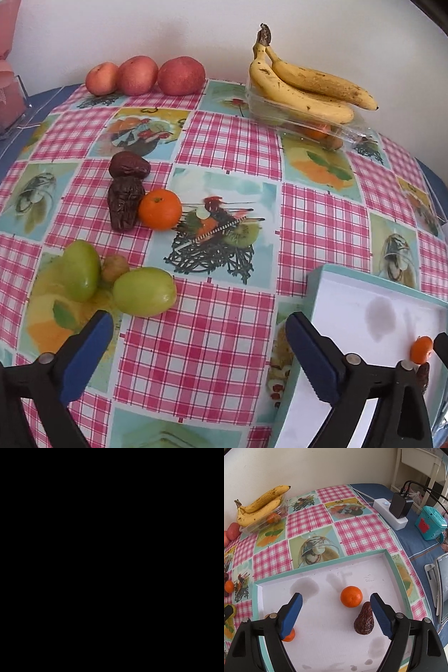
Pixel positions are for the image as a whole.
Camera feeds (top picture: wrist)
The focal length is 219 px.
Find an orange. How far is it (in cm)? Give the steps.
Location: (160, 208)
Edges: (139, 204), (182, 215)
Size in the image = √((182 − 139)² + (215 − 204)²) = 44 px
Actual size ≈ 4.0 cm
Distance from the camera = focal length × actual size ÷ size in the image = 219 × 4.0 ÷ 44 = 19.9 cm
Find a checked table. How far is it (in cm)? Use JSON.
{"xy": [194, 341], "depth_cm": 17.1}
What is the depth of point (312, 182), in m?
0.23
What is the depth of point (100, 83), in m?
0.28
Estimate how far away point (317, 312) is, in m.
0.18
